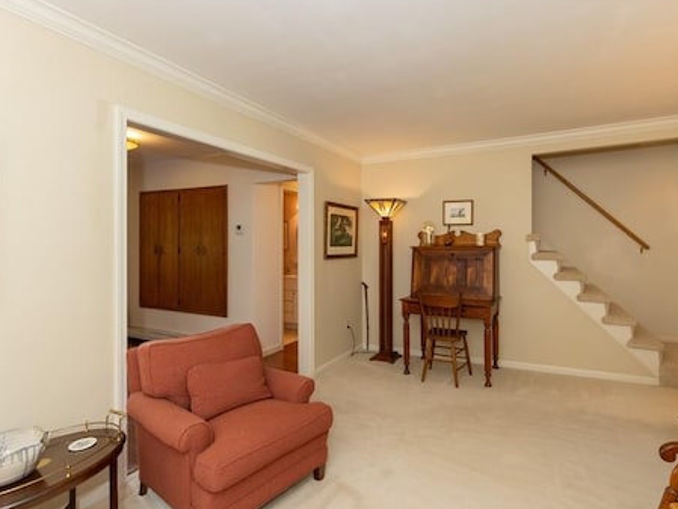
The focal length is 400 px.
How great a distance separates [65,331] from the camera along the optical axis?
6.83 feet

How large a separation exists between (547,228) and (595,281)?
87 cm

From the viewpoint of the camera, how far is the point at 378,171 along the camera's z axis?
504 cm

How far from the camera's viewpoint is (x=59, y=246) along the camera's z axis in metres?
2.06

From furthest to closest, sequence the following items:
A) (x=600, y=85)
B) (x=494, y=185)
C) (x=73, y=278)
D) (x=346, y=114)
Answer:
1. (x=494, y=185)
2. (x=346, y=114)
3. (x=600, y=85)
4. (x=73, y=278)

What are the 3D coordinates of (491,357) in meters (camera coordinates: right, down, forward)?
(1.61, 1.07, 4.06)

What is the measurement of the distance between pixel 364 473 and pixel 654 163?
4804 mm

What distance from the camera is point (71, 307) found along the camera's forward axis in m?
2.11

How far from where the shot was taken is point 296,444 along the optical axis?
207 centimetres

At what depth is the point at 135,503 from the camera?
2.18 meters

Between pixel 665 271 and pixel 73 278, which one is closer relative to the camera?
pixel 73 278

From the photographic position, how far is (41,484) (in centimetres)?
152

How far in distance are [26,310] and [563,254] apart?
529 cm

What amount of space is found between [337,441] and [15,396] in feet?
5.94

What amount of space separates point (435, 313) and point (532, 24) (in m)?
2.74

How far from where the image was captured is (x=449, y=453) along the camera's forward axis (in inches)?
100

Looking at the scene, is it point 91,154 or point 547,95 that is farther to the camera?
point 547,95

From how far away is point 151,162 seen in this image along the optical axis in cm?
583

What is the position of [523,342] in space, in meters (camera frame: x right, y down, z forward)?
(2.04, 0.96, 4.25)

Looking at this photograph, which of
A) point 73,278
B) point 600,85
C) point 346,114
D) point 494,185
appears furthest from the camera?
point 494,185

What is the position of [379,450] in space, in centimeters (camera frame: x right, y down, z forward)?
(28, 130, 261)

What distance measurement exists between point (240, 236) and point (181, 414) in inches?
131
